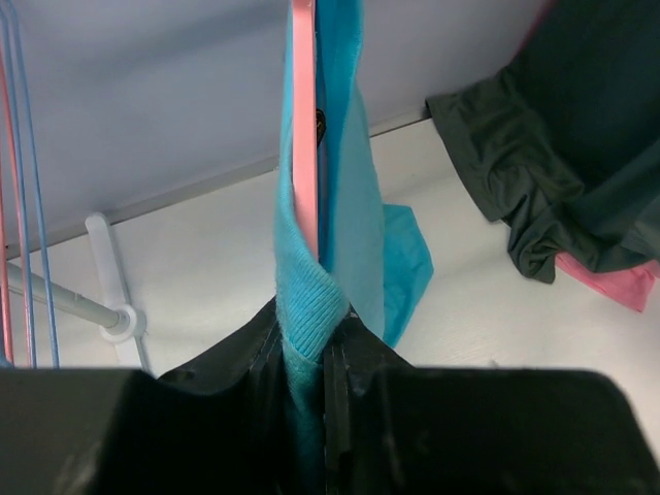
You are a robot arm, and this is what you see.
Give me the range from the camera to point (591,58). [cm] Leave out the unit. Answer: 52.8
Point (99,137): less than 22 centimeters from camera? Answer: no
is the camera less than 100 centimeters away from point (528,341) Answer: yes
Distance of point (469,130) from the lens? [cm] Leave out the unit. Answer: 66.0
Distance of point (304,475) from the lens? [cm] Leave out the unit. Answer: 9.6
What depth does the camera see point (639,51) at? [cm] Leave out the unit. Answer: 45.9
